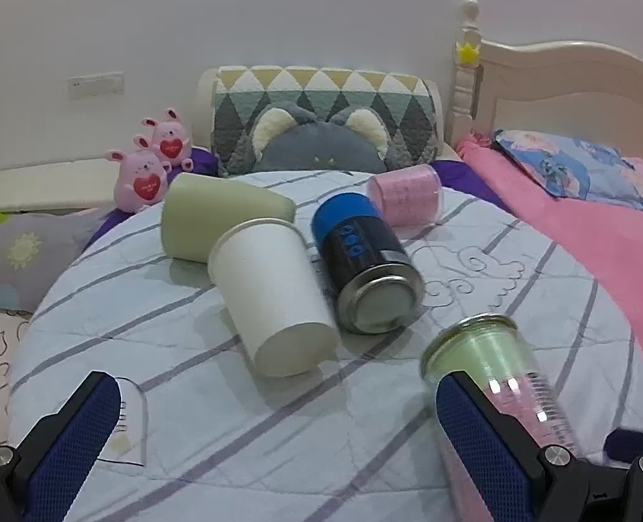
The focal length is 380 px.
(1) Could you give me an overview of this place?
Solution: It looks like a bedroom, with a round surface under a white quilted cover where cups, a can and other containers lie on their sides. Behind it are cushions, including a grey one with animal-like ears, and two pink toy figures with red hearts. A bed with pink bedding and a blue patterned pillow is on the right, and a gripper's two jaws reach in from the bottom.
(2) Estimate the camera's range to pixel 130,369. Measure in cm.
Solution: 22.1 centimeters
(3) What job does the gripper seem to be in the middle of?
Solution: It seems to be reaching toward a pink and green container to pick it up from among the items lying on the round surface.
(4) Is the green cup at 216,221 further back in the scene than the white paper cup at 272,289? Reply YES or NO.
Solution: YES
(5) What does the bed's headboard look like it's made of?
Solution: It looks like cream-painted wood.
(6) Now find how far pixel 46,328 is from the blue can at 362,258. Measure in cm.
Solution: 24.9 centimeters
